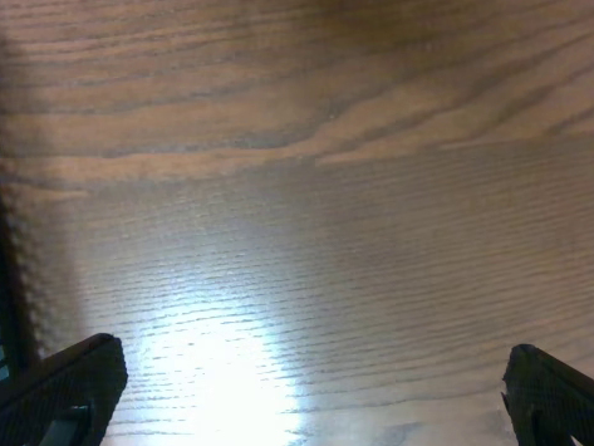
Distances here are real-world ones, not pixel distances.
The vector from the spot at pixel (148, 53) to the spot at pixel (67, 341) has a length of 0.185m.
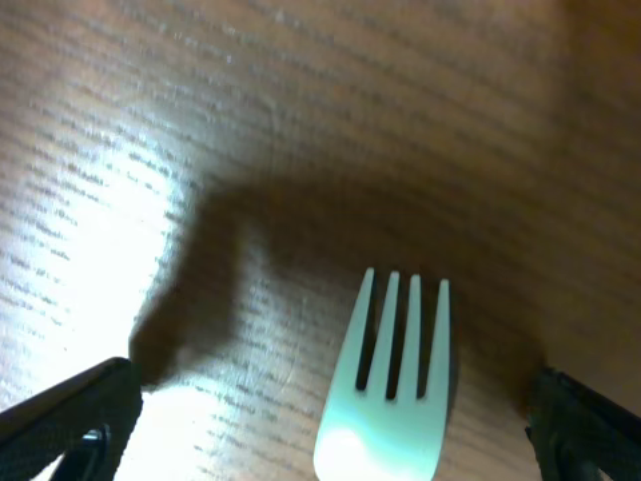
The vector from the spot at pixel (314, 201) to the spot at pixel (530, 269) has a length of 0.046m.
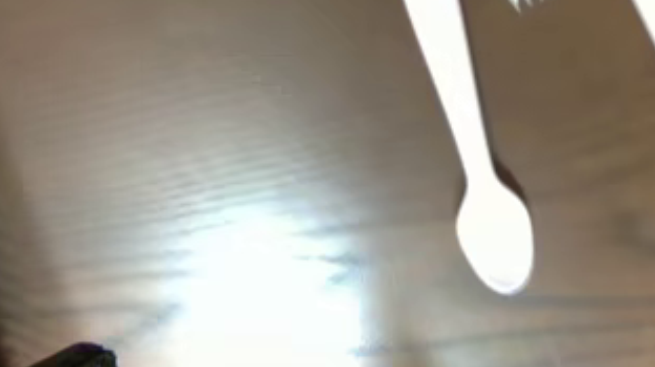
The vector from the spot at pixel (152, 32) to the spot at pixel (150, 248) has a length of 0.096m.
